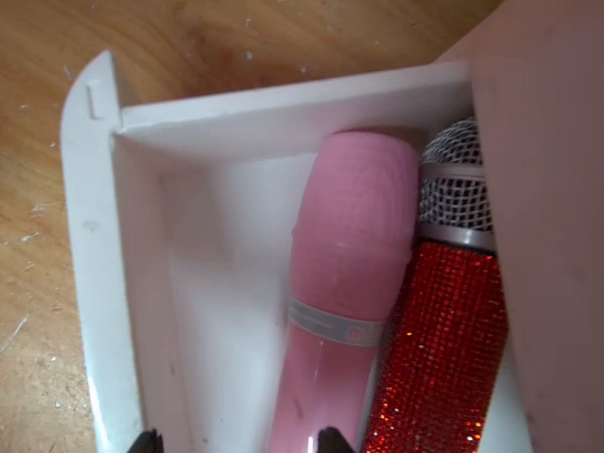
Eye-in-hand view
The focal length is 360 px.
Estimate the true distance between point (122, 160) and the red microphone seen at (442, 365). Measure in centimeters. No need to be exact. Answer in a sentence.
distance from point (122, 160) to the red microphone seen at (442, 365) is roughly 13 centimeters
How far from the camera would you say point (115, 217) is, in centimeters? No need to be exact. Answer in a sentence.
From the viewpoint of this photo, point (115, 217) is 9 centimeters away.
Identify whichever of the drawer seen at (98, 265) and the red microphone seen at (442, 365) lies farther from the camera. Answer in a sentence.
Seen from the camera, of the drawer seen at (98, 265) and the red microphone seen at (442, 365) the further one is the red microphone.
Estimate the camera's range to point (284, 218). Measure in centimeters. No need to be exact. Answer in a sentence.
The distance between the lens and point (284, 218) is 18 centimeters.
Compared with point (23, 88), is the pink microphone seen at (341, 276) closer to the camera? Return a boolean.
True
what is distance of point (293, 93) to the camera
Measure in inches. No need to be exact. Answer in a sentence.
Measured from the camera, point (293, 93) is 5 inches away.
